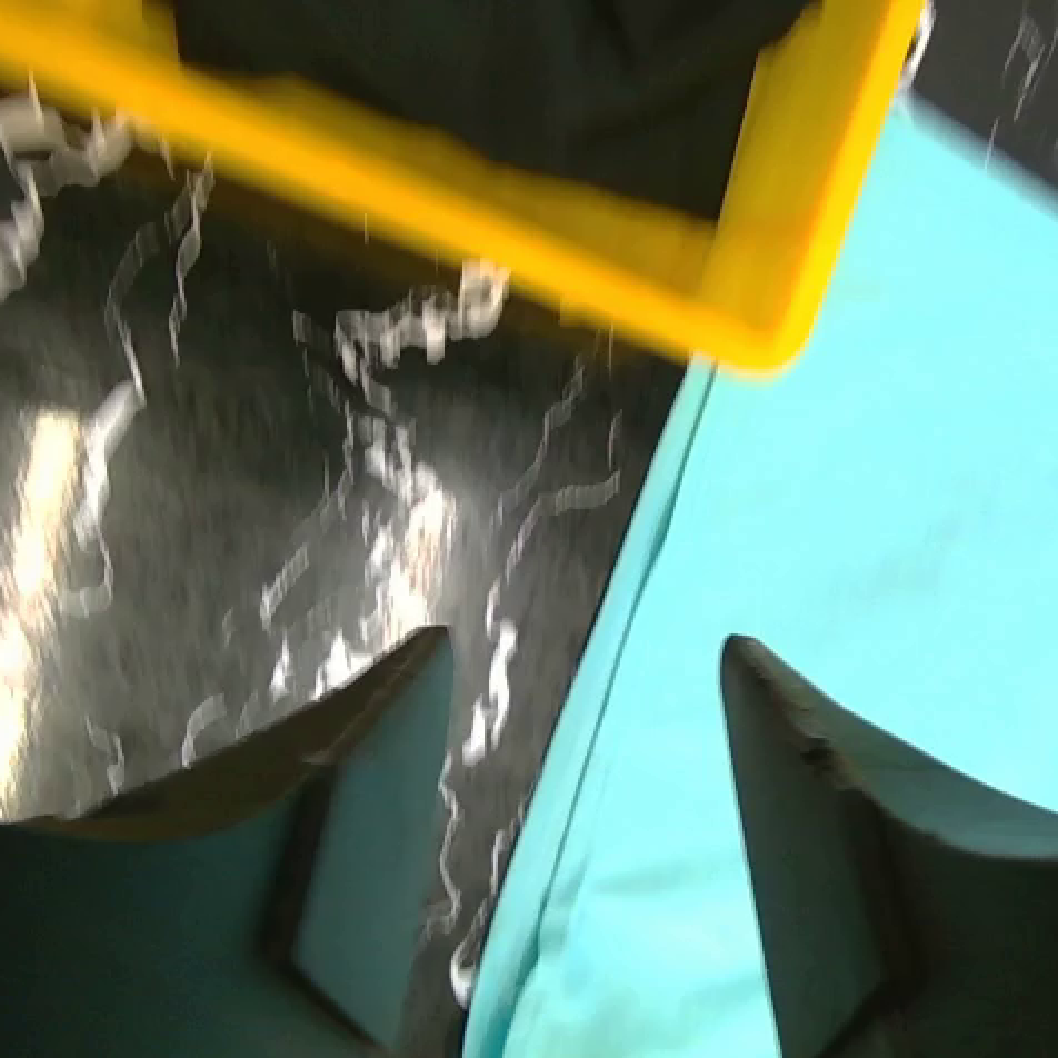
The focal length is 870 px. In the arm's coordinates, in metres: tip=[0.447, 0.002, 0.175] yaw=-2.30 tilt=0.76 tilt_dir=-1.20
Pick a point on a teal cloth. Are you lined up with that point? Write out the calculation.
Teal cloth: pixel (1007, 512)
Going straight down, the gripper lands at: (404, 506)
Gap right in the image ≈ 0.276 m
Gap up in the image ≈ -0.016 m
Image right, in the arm's axes = (cos(yaw), sin(yaw)) = (cos(-2.30), sin(-2.30)) = (-0.666, -0.746)
Image up, in the arm's axes = (-sin(yaw), cos(yaw)) = (0.746, -0.666)
Move = gap right × image right + gap up × image up = 0.276 × (-0.666, -0.746) + (-0.016) × (0.746, -0.666) = (-0.196, -0.195) m
New position = tip + move = (0.447, 0.002) + (-0.196, -0.195) = (0.251, -0.193) m
Length of the move = √((-0.196)² + (-0.195)²) = 0.276 m
Lined up (within 0.02 m)? 0.276 ≥ 0.02, so no
